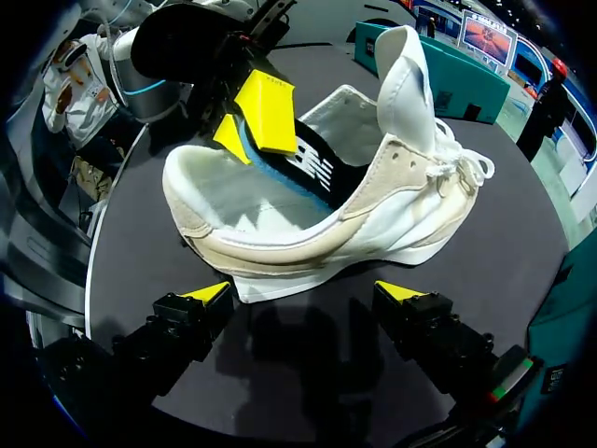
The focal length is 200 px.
Estimate depth: pixel (302, 105).
[A] 17.6 in
[B] 12.2 in
[B] 12.2 in
Report the depth value at pixel (354, 288).
[A] 3.7 in
[B] 6.1 in
[B] 6.1 in
Camera-to-pixel (337, 257) range?
[A] 37.3 in
[B] 4.3 in
[C] 8.8 in
[D] 18.1 in
[B] 4.3 in
